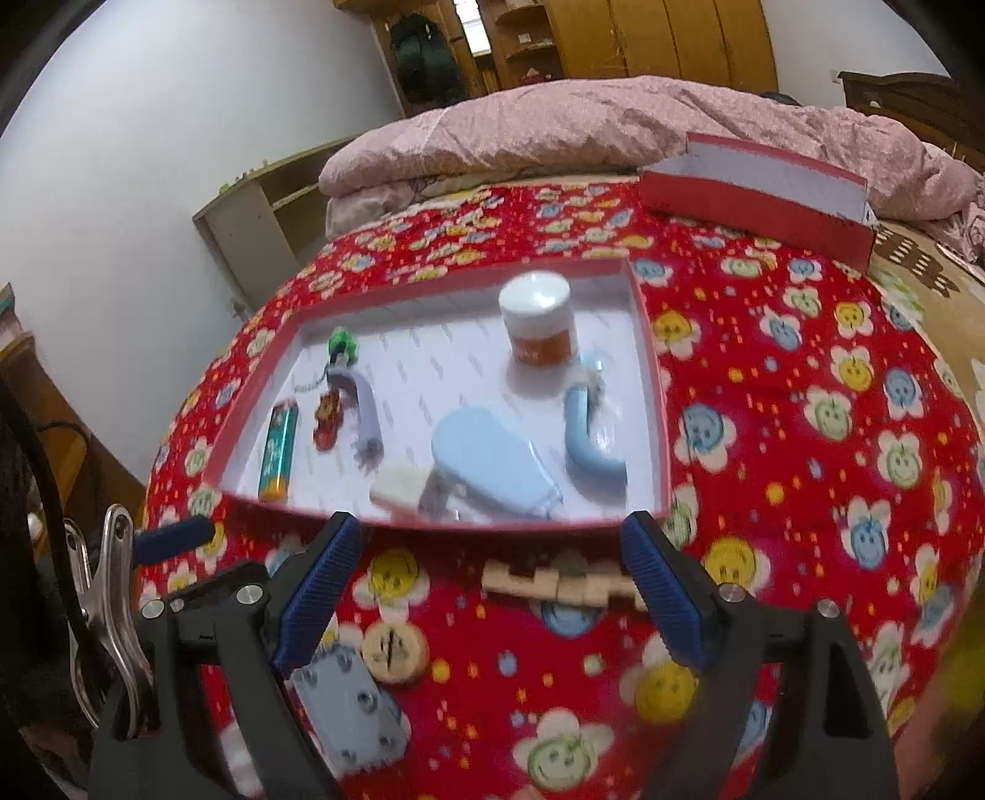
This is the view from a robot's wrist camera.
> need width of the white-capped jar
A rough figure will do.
4 centimeters
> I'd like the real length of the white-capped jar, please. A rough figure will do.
6 centimeters
